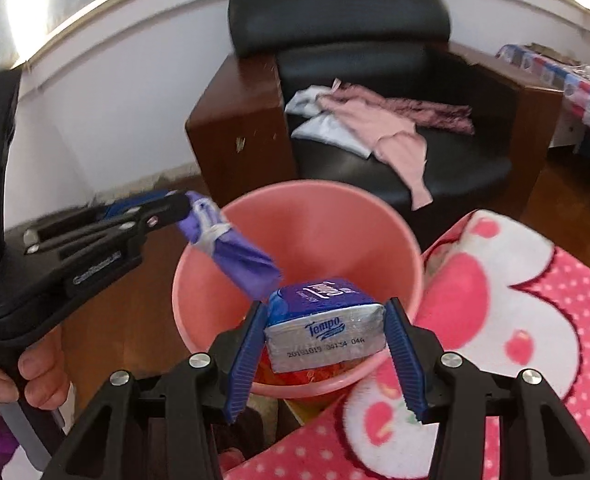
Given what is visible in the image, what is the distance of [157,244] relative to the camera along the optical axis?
110.3 centimetres

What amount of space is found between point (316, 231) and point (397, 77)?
77.7 centimetres

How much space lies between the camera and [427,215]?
1.952ft

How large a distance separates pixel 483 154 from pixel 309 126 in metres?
0.456

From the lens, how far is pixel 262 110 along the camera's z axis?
1.481 feet

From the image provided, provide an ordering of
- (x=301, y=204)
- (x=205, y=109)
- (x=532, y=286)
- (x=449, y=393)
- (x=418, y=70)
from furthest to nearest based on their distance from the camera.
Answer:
(x=418, y=70) → (x=205, y=109) → (x=301, y=204) → (x=532, y=286) → (x=449, y=393)

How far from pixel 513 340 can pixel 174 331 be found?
884mm

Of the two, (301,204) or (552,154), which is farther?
(552,154)

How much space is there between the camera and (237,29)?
0.745 metres

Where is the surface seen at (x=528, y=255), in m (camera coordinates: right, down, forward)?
(0.236, 0.018, 0.219)

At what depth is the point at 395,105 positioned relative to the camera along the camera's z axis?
0.740 m

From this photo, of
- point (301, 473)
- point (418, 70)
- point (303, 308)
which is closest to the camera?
point (303, 308)

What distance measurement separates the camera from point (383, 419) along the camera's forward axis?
171 millimetres

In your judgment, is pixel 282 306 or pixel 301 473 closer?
pixel 282 306

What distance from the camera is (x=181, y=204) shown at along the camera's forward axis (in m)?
0.179

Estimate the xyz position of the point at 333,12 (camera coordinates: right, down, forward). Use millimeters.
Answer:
(108, -763, 730)

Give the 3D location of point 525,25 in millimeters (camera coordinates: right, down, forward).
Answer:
(1226, -1190, 827)

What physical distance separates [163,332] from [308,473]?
81.5cm

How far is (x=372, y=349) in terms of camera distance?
0.377ft

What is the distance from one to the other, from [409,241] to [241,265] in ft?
0.474

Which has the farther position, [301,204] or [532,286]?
[301,204]

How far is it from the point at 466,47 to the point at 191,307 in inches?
44.36

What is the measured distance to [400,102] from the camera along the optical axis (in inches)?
30.08
